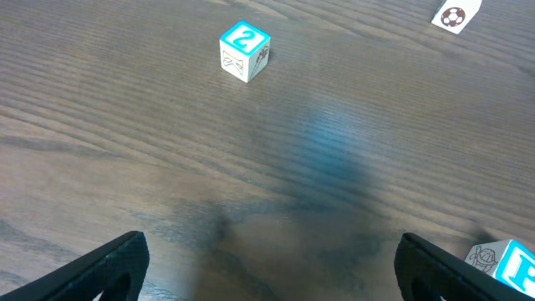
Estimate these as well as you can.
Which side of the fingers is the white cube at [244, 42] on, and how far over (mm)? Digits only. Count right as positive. -19
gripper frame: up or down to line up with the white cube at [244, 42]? up
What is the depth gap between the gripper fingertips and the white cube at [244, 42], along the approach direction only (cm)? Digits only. 15.1
